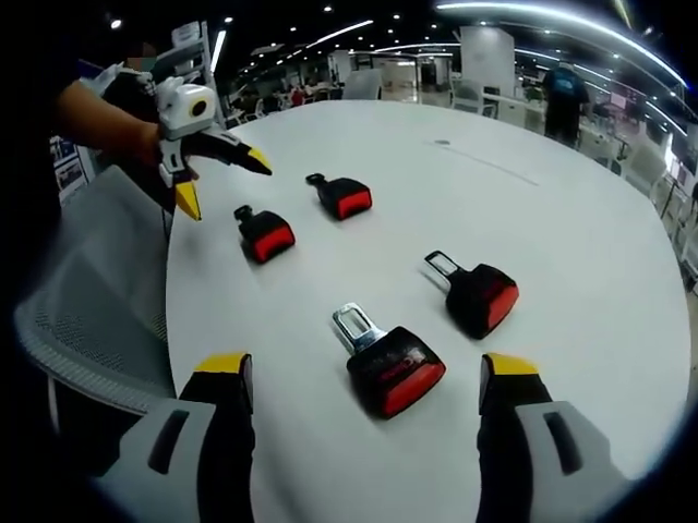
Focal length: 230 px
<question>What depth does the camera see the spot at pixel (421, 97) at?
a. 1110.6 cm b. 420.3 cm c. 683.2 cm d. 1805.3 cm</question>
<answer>b</answer>
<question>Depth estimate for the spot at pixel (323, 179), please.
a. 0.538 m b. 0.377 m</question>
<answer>b</answer>
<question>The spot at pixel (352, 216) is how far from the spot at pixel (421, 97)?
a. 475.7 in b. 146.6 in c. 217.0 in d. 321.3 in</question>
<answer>c</answer>
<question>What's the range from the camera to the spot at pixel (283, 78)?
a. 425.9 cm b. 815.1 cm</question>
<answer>a</answer>
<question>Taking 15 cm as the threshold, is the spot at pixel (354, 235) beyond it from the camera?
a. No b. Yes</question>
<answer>b</answer>
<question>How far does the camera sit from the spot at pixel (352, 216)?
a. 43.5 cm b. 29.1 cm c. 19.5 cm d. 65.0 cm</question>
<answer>b</answer>
